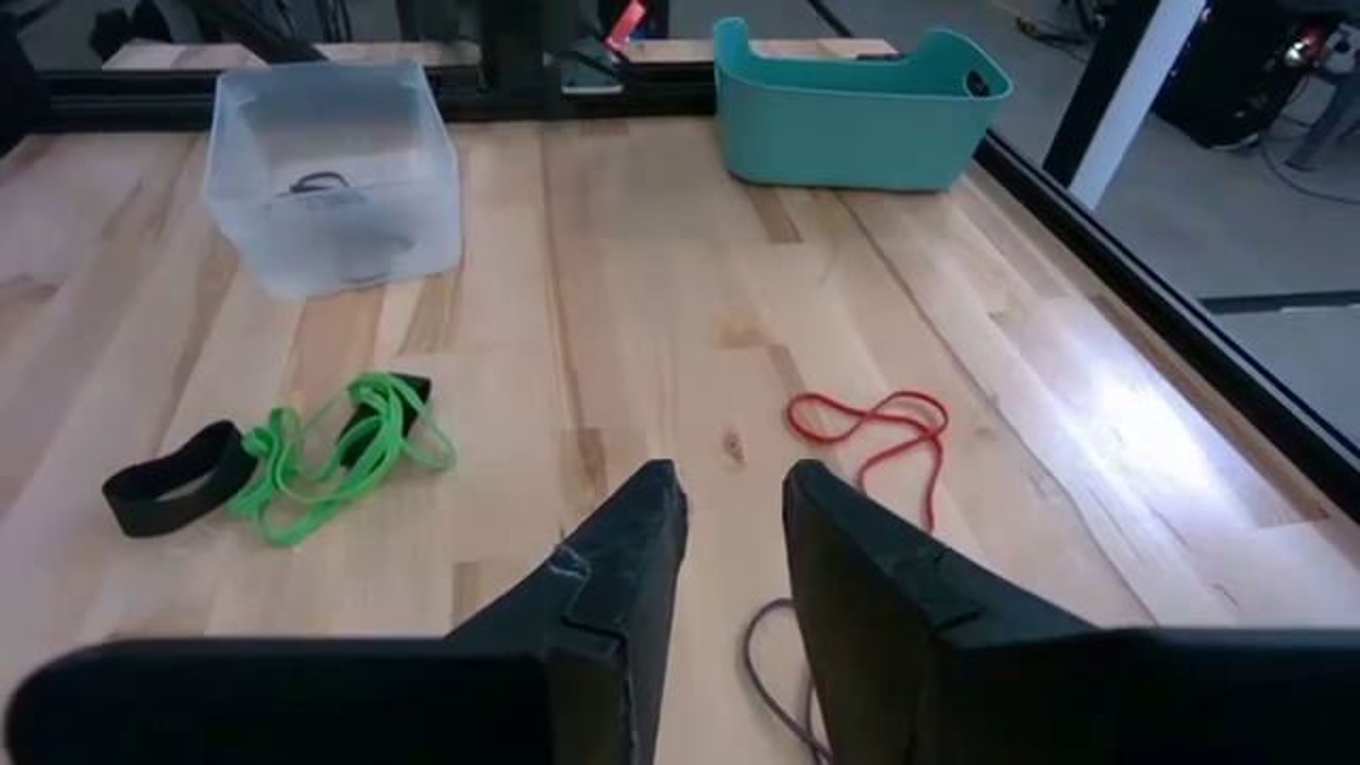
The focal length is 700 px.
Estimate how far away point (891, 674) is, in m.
0.068
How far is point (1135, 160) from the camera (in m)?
2.477
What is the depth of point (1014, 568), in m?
0.288
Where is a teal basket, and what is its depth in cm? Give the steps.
Pixel: (829, 124)
Edges: (719, 100), (995, 114)
Apparent size = sqrt((995 - 719)^2 + (114 - 100)^2) = 276 px
Real size ≈ 18.6 cm
Distance = focal length * real size / apparent size = 700 * 18.6 / 276 = 47.2 cm
